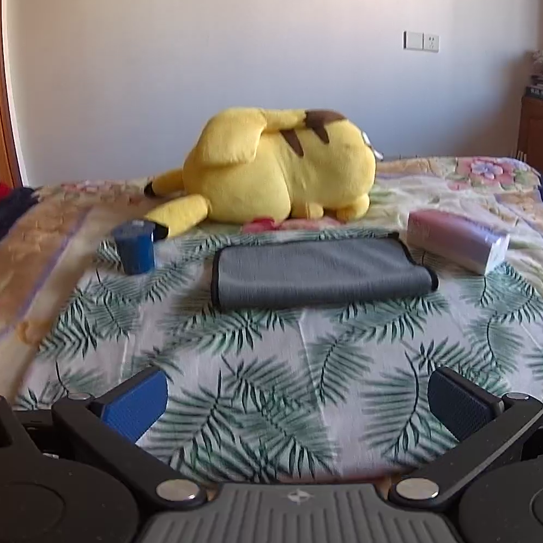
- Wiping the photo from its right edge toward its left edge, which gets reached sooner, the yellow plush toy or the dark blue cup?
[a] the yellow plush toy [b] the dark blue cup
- a
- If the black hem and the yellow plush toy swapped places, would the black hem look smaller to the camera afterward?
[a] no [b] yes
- b
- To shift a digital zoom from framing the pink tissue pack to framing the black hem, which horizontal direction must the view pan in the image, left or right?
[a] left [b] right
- a
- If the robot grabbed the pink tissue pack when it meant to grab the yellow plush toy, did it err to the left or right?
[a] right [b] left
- a
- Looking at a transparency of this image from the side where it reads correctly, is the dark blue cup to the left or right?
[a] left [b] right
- a
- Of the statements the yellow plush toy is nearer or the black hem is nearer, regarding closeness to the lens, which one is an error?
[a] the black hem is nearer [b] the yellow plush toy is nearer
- b
